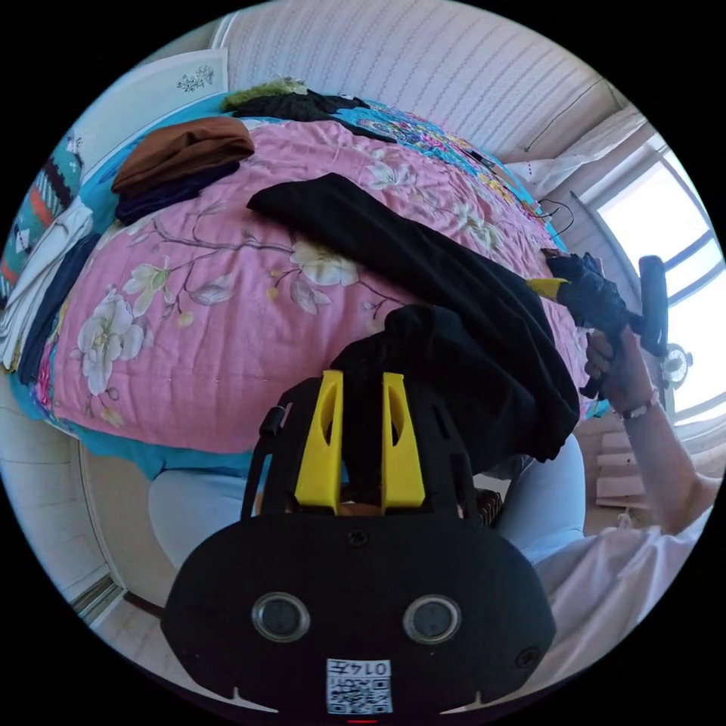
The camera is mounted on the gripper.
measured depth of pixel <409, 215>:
353 mm
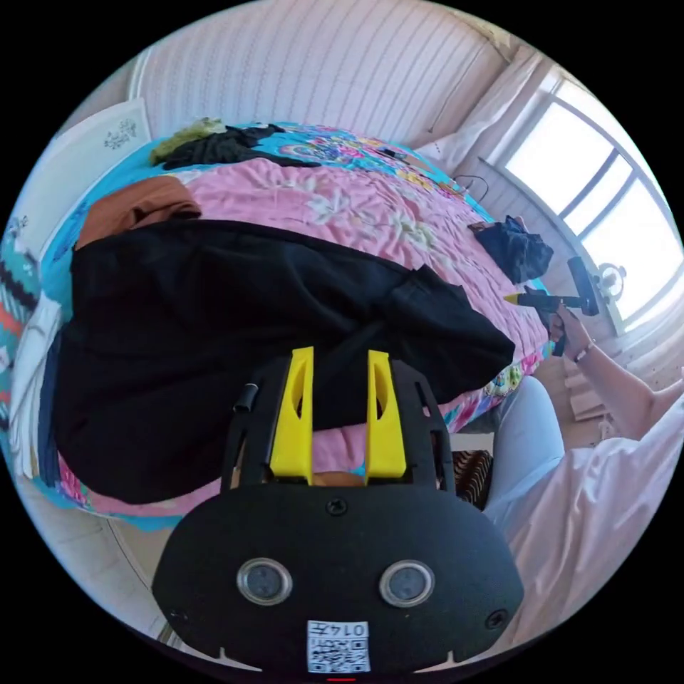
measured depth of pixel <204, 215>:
320 mm
